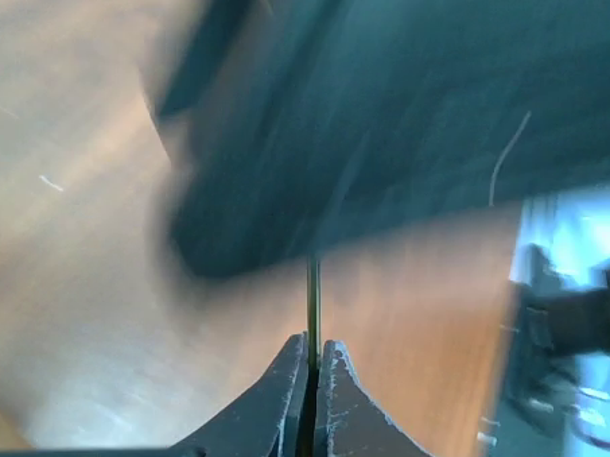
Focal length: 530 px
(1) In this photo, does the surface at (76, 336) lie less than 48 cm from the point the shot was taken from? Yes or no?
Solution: Yes.
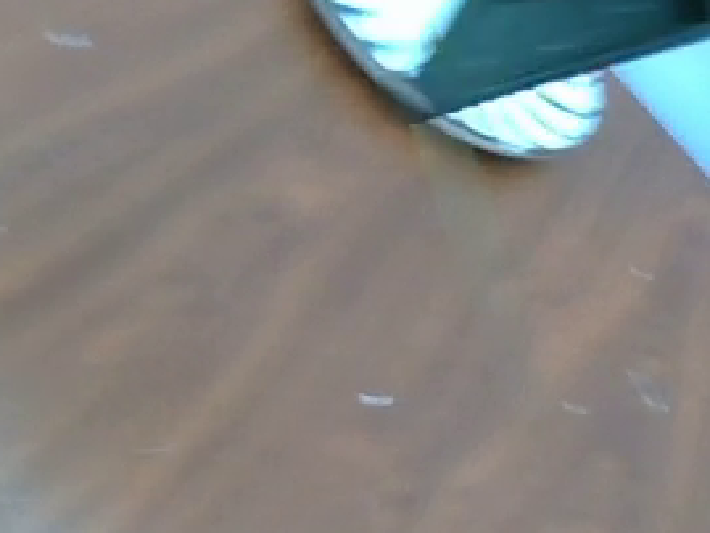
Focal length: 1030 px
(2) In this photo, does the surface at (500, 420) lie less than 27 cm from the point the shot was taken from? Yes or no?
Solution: No.
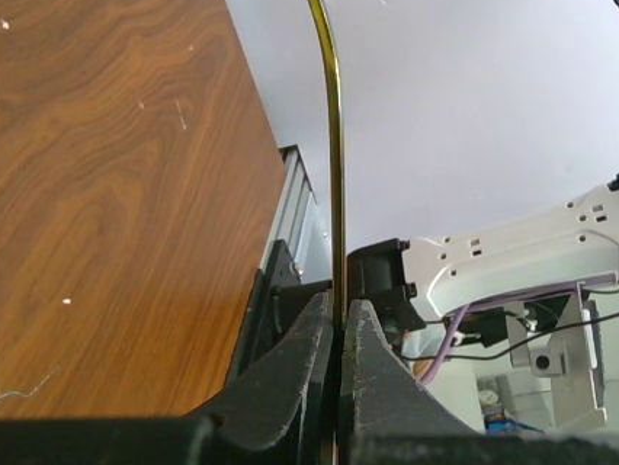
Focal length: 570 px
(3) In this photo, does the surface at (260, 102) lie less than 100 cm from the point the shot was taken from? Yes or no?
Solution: Yes.
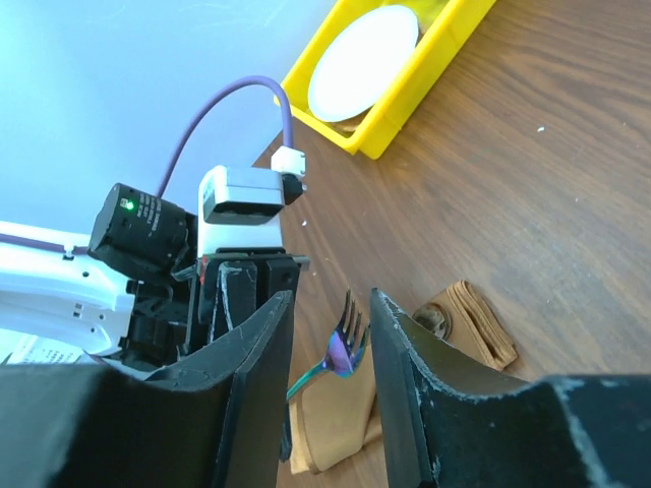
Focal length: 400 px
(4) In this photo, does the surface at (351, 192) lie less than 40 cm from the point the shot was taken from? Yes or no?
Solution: No.
